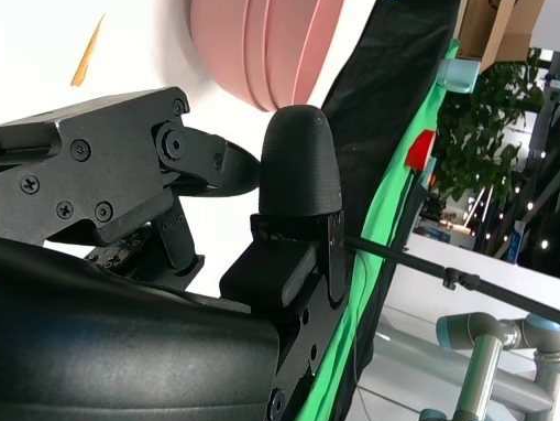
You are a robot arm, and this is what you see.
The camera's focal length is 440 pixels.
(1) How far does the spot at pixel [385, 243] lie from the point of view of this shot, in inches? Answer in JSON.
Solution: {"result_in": 41.3}
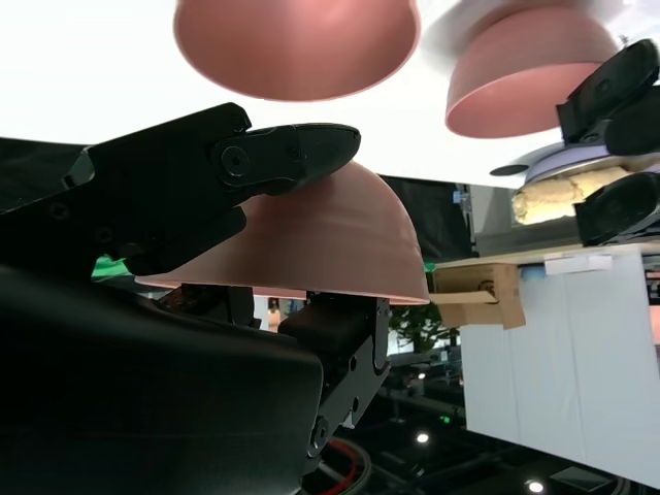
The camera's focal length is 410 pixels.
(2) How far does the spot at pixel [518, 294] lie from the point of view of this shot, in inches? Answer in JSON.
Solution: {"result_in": 75.5}
